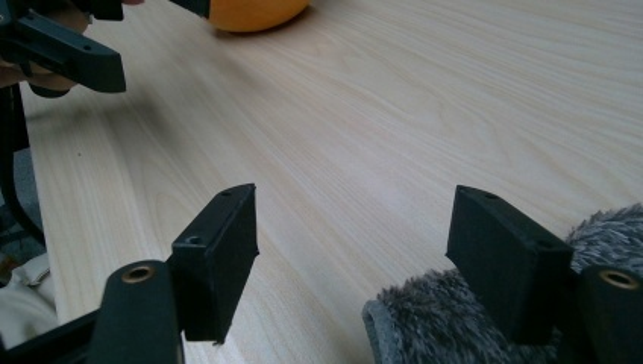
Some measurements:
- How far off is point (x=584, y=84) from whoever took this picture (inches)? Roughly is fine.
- Approx. 9 in.
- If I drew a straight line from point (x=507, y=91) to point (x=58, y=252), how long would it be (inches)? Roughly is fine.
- Approx. 12 in.
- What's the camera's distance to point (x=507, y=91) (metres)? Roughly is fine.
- Approx. 0.22 m.
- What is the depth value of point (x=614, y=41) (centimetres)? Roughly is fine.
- Approx. 24 cm.
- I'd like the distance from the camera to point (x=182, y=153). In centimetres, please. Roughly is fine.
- Approx. 23 cm.
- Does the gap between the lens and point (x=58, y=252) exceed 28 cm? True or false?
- False.
